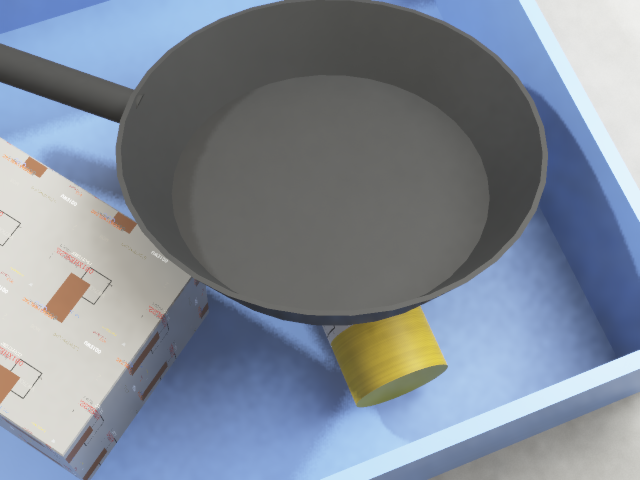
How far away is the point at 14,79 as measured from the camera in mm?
640

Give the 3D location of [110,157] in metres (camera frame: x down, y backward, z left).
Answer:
(-0.055, -0.743, 0.140)

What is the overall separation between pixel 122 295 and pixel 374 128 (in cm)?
18.6

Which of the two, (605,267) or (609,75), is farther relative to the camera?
(609,75)

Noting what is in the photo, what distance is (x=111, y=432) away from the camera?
64.6cm

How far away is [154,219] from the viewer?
60.4 centimetres

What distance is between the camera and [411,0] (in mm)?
801

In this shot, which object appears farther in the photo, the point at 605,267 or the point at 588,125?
the point at 605,267

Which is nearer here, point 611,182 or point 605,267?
point 611,182

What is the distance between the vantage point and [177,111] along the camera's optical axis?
0.666 meters

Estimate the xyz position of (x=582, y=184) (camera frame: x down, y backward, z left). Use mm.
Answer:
(-34, -671, -159)

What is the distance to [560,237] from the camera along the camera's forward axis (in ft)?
2.398

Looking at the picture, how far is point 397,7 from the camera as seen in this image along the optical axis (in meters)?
0.687

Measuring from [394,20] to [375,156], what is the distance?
3.56 inches

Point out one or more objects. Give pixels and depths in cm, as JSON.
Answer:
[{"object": "pan", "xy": [320, 155], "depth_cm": 66.6}]

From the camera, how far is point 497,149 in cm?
65.3

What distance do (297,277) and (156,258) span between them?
8.0cm

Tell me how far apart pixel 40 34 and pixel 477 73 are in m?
0.311
